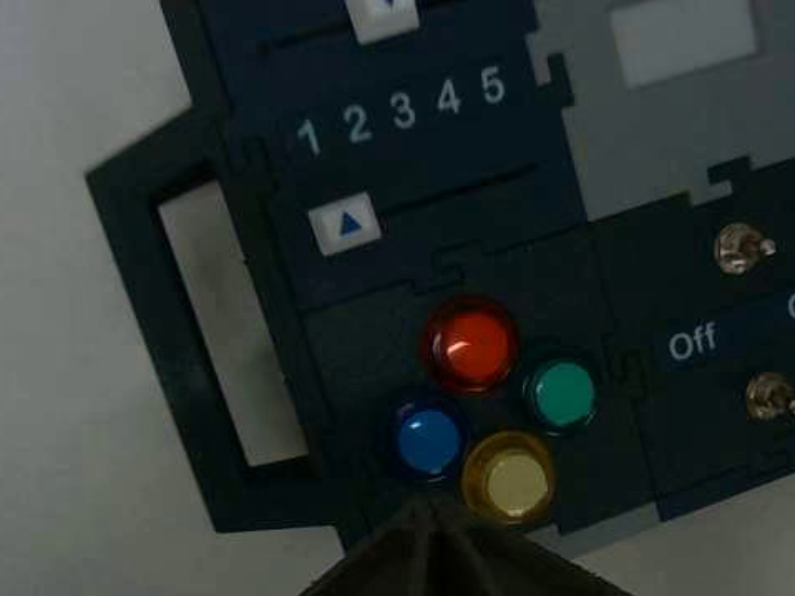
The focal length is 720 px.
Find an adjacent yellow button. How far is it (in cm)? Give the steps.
Pixel: (510, 478)
Endpoints: (465, 462), (555, 490)
Span in the image = √((555 − 465)² + (490 − 462)²) = 94 px
Real span ≈ 3.2 cm
Depth = focal length × real span / span in the image = 720 × 3.2 / 94 = 24.5 cm
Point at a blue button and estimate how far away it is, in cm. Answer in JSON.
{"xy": [427, 439], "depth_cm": 23.1}
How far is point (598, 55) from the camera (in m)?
0.232
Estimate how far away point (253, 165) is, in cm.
21.8
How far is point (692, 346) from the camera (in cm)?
25.1
